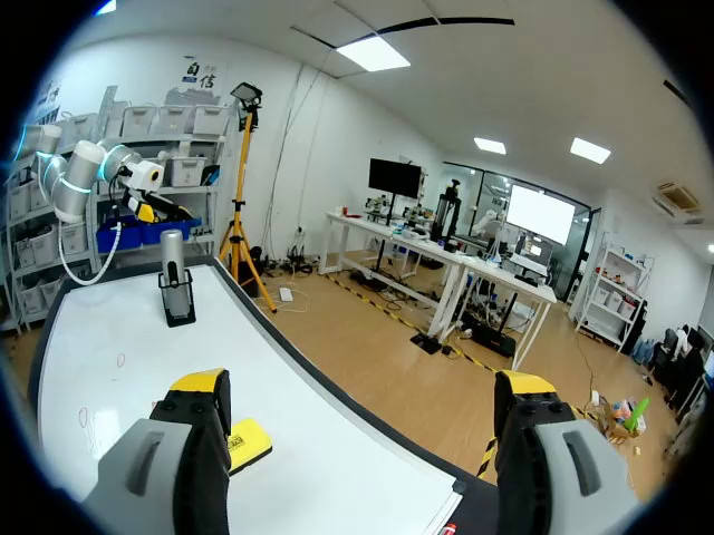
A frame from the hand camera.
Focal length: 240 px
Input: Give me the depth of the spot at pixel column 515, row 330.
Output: Approx. 7 ft
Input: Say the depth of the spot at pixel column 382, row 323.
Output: Approx. 7 ft
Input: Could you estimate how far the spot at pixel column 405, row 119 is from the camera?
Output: Approx. 12 ft
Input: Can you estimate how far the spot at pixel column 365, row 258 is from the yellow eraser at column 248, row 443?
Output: Approx. 12 ft
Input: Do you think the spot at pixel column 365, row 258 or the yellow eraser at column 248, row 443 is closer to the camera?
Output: The yellow eraser at column 248, row 443
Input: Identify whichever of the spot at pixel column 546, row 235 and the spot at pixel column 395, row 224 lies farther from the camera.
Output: The spot at pixel column 395, row 224
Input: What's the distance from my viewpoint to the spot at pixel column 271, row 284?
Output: Approx. 8 ft
